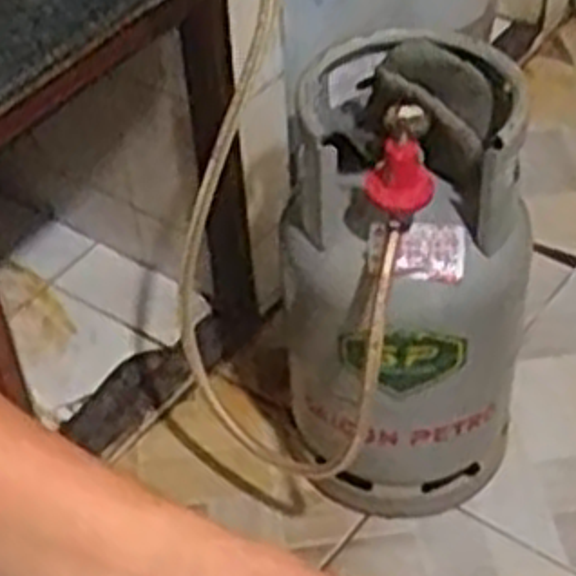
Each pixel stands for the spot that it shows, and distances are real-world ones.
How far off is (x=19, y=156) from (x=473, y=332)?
87.9 cm

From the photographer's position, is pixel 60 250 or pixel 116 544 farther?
pixel 60 250

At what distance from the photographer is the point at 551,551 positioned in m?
1.533

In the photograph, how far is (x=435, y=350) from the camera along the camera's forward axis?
1345 mm

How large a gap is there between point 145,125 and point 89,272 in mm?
298

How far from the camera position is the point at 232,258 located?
1.764m

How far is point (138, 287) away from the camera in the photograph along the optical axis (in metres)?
1.865

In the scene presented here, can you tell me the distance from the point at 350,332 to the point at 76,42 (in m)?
0.443

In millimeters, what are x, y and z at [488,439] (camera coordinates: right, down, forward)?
(254, 192, 1547)

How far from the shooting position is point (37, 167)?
1.902 m

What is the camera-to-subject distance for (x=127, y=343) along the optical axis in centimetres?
179.9

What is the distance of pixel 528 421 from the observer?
164.8cm

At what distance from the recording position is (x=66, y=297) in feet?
6.077

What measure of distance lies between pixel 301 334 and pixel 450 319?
0.705 feet

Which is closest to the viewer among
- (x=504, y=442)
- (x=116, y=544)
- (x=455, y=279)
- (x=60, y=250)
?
(x=116, y=544)

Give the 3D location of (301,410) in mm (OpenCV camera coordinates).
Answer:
(17, 155, 1537)

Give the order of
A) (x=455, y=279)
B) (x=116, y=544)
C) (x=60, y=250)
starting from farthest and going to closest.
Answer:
(x=60, y=250) → (x=455, y=279) → (x=116, y=544)

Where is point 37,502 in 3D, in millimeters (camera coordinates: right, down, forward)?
(-94, 80, 453)

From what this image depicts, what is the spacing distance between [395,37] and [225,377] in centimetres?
60.7

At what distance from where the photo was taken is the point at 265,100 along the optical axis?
1632mm

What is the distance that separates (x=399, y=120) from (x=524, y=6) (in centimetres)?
108.9

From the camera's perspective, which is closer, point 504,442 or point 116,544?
point 116,544

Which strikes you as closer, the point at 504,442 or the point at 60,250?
the point at 504,442
